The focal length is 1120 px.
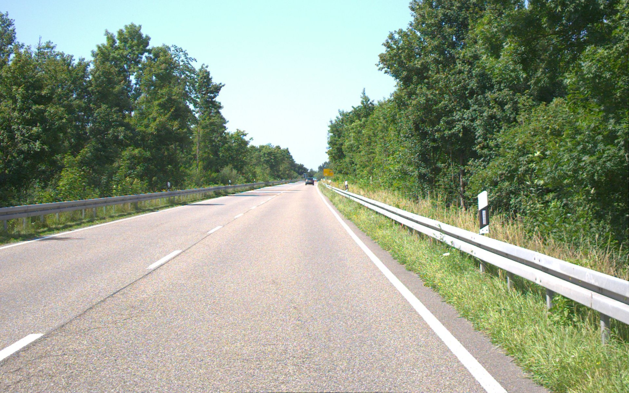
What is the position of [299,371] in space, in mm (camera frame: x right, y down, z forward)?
(-104, 1417, 8932)

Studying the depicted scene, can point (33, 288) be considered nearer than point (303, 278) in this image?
Yes

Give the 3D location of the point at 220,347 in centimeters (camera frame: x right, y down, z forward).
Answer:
(-83, 139, 1014)

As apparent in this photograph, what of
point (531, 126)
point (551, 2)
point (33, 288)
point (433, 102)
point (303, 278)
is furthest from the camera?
point (433, 102)

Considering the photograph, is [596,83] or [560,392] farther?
[596,83]

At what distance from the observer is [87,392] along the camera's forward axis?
8.09 meters

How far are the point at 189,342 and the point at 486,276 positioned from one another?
550 centimetres

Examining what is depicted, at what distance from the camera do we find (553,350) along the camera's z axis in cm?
874

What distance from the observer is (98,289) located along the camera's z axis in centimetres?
1524

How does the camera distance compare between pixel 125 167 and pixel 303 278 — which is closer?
pixel 303 278

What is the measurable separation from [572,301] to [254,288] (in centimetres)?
648

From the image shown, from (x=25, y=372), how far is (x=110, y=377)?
0.72 meters

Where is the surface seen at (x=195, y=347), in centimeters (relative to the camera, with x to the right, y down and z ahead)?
(-106, 139, 1016)

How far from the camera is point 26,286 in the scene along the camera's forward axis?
1577 centimetres

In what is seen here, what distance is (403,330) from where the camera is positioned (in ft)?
37.4

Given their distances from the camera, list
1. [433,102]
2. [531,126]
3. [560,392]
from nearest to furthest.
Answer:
[560,392] → [531,126] → [433,102]

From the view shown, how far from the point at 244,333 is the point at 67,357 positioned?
2.09 m

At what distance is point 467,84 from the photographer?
44081 millimetres

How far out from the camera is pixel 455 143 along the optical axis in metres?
45.4

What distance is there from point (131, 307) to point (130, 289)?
2.15 m

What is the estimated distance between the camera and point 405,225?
28.8 metres

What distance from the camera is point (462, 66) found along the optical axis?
145 feet

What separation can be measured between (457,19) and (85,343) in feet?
119
